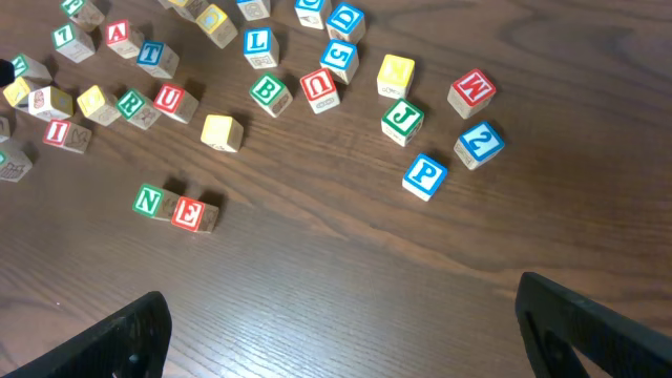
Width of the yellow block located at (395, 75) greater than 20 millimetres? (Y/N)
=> Y
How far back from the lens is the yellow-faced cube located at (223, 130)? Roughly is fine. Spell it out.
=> Three hundred fifty-three millimetres
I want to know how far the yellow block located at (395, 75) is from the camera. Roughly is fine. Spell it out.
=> Three hundred thirty-three millimetres
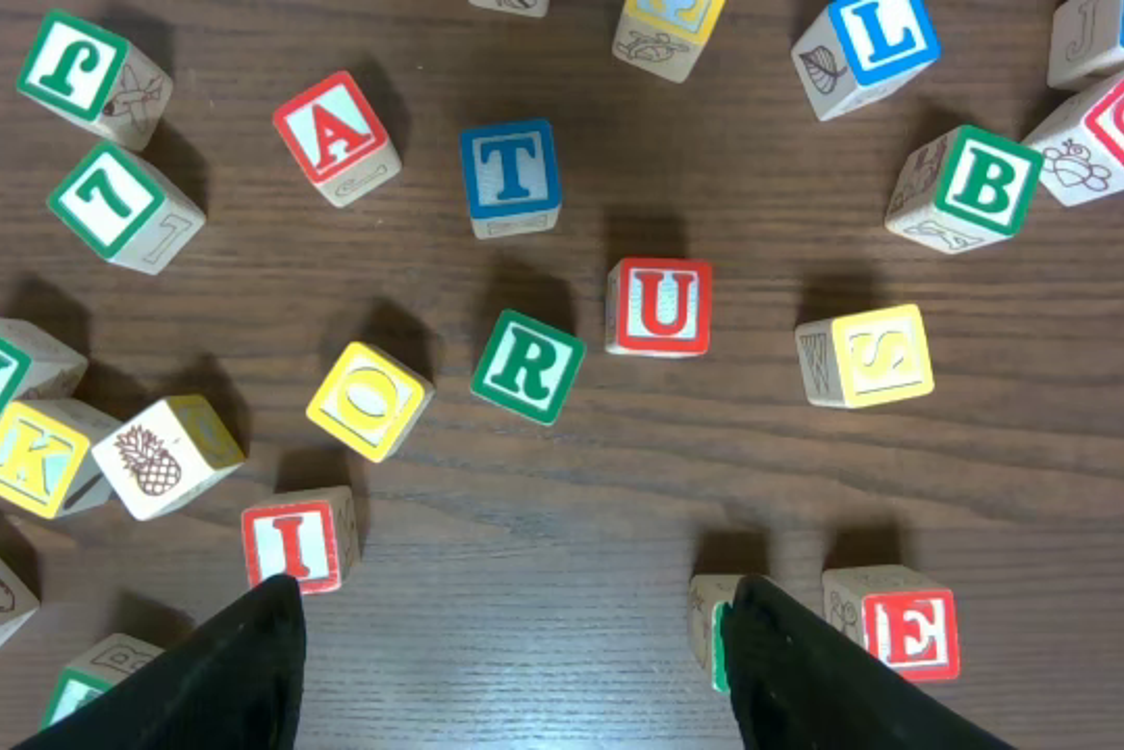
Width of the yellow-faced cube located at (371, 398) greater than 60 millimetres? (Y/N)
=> N
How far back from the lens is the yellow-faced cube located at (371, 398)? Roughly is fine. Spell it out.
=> Two hundred nineteen millimetres
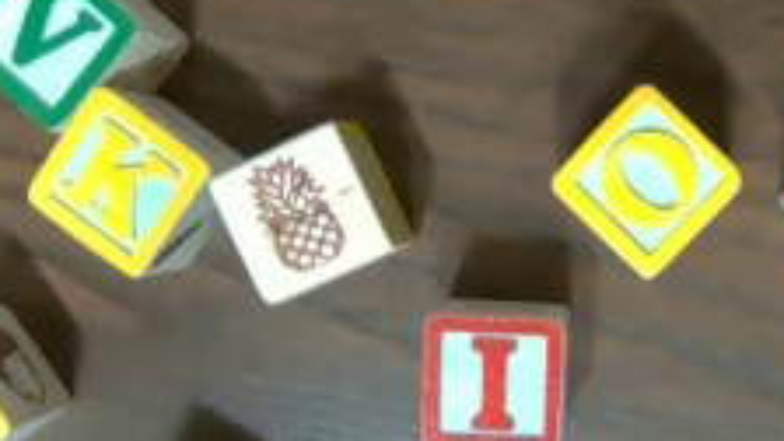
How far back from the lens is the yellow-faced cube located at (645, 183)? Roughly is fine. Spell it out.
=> Two hundred thirty-six millimetres
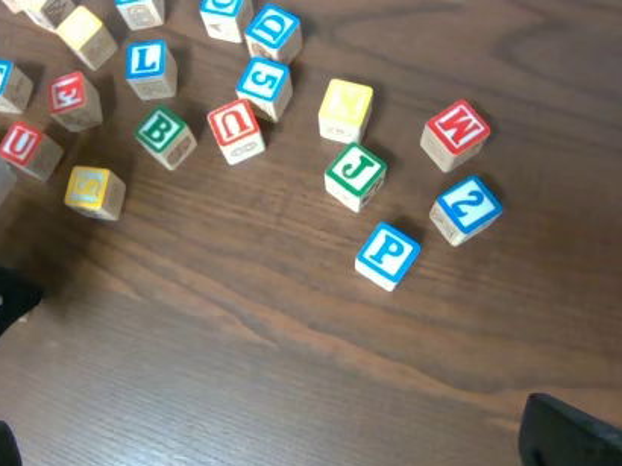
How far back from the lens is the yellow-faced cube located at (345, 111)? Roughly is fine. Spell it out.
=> Three hundred thirty-three millimetres
